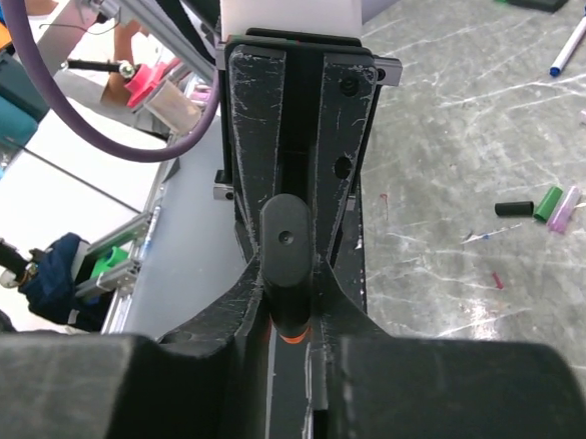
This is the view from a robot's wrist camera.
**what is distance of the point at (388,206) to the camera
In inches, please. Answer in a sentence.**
It's roughly 17.9 inches from the lens.

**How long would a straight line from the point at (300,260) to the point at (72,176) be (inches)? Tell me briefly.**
Estimated: 104.8 inches.

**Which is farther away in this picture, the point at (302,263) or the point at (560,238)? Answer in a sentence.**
The point at (560,238) sits farther back.

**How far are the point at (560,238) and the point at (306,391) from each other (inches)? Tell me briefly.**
approx 10.7 inches

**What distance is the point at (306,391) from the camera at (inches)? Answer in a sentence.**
The camera is 15.6 inches from the point at (306,391).

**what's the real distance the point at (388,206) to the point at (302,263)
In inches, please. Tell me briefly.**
Roughly 15.1 inches.

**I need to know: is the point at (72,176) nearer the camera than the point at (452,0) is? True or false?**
False

